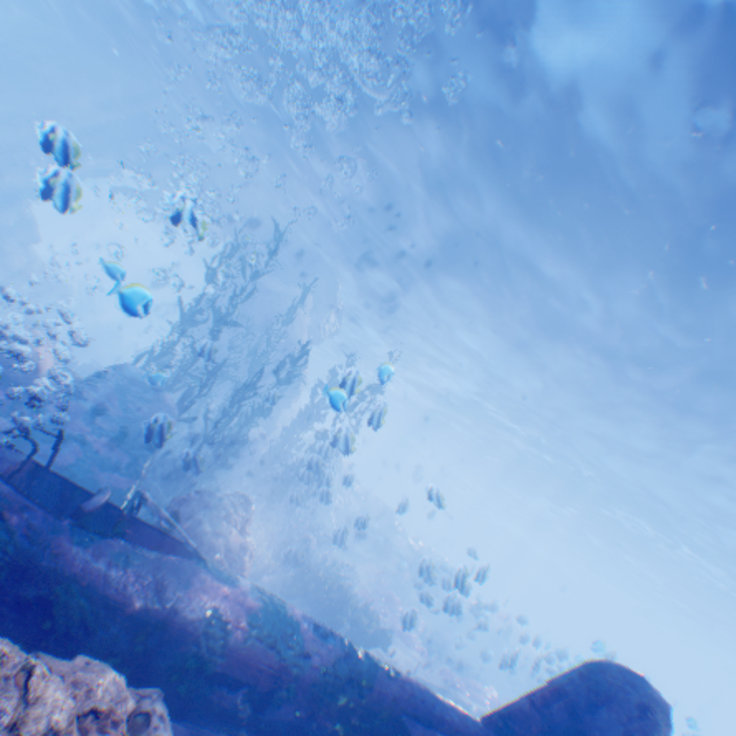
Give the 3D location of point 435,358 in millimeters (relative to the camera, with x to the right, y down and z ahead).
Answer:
(3784, -621, 31747)

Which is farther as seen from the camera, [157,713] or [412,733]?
[412,733]

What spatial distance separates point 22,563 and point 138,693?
158 centimetres

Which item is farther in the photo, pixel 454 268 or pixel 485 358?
pixel 485 358

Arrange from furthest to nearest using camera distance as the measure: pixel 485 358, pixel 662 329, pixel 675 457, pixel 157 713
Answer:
pixel 485 358, pixel 675 457, pixel 662 329, pixel 157 713

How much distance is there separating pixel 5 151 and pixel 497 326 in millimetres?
25182

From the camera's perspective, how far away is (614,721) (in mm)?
5690

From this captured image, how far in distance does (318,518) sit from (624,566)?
32680 mm

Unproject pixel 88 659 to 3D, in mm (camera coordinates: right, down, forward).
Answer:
(-2065, 2133, 3728)

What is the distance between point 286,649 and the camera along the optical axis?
16.3 ft

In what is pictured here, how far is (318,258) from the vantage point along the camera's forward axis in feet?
97.0

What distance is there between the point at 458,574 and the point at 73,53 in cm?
2985

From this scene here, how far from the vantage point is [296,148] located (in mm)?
20530

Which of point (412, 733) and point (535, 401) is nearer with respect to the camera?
point (412, 733)

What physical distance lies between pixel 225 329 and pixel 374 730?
23.4 metres

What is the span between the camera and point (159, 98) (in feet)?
80.2

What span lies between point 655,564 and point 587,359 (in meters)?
26.9

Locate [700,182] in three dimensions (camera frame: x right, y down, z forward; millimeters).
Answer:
(6799, -3862, 11687)

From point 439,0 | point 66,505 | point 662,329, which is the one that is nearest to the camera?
point 66,505

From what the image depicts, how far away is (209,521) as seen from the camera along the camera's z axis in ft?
22.1

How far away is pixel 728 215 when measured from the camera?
472 inches

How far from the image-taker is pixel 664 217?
1301 cm

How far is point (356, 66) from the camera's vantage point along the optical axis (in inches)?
578
